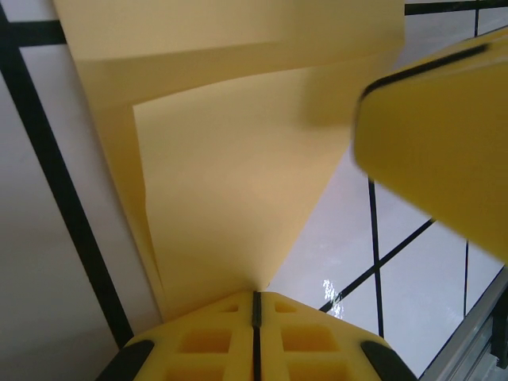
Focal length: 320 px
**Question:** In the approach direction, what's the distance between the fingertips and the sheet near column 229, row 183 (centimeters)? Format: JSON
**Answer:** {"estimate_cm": 0.5}

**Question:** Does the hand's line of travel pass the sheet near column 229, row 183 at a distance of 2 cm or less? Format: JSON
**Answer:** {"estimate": false}

